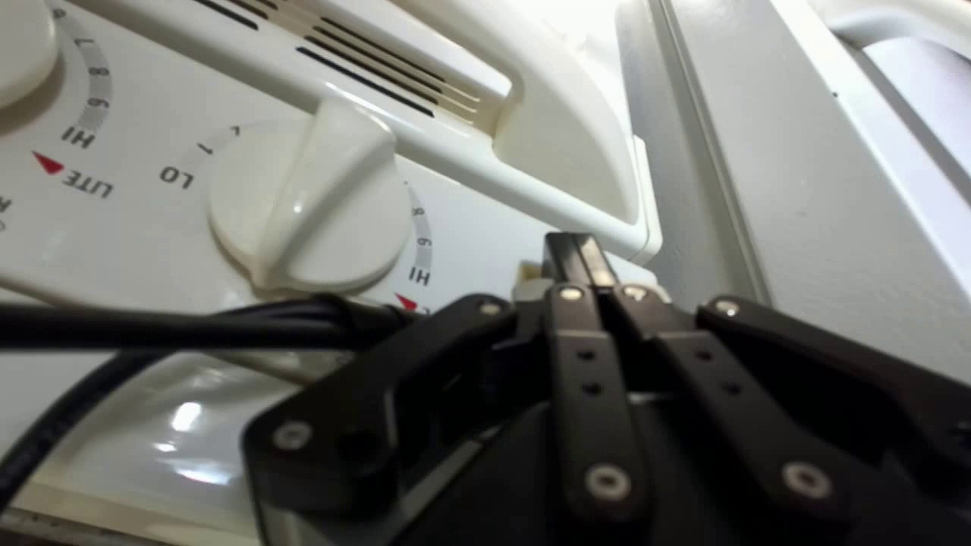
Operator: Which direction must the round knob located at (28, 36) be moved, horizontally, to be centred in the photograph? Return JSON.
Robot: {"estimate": "right"}
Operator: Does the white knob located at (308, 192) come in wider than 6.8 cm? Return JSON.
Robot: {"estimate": false}
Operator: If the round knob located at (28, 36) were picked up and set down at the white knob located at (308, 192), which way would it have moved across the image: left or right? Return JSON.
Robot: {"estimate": "right"}
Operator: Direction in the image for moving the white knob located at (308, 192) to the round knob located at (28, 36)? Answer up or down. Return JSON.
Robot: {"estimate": "up"}
